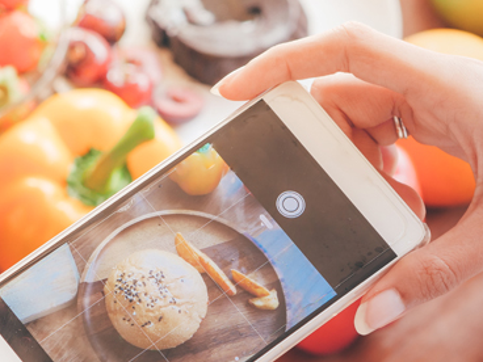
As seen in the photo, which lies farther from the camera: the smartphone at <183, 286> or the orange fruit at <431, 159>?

the orange fruit

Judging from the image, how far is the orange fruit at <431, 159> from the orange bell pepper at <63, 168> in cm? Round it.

about 16 centimeters

